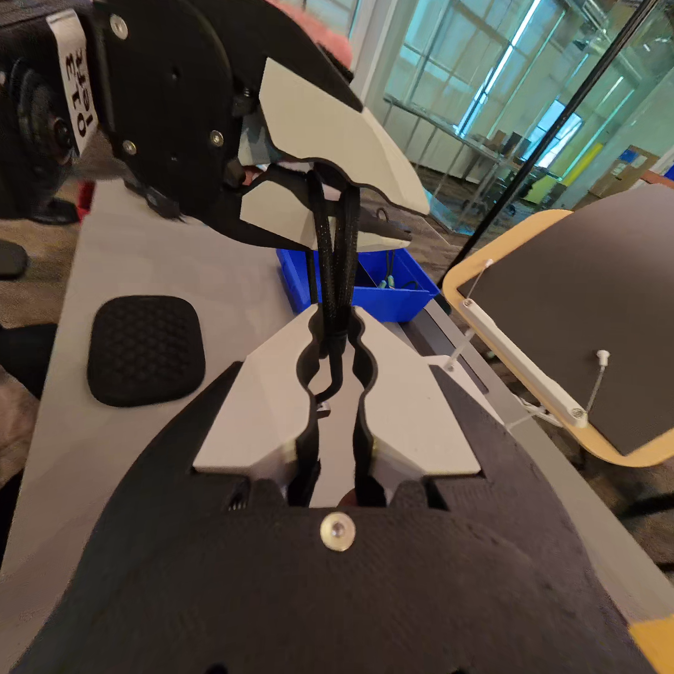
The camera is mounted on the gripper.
closest to cam between the surface at 643,372 and the surface at 655,131?
=> surface at 643,372
Check if the surface at 65,8 is closer to camera than the surface at 58,377. True or false?
=> True.
i need the depth for the surface at 526,304
Use millimeters.
=> 412
How far is the surface at 141,35 from where the picture was taken? Use millimeters.
=> 104
What's the camera depth reading for the surface at 60,273? Use millimeters.
=> 1283
How far does the surface at 643,372 sit from the surface at 60,273? Use millimeters.
=> 1905
Tell me how far it is between the surface at 58,377 and the surface at 141,35. Use millimeters.
=> 376
Estimate the distance that separates the surface at 655,131 and the surface at 526,304. Use millimeters.
=> 5685
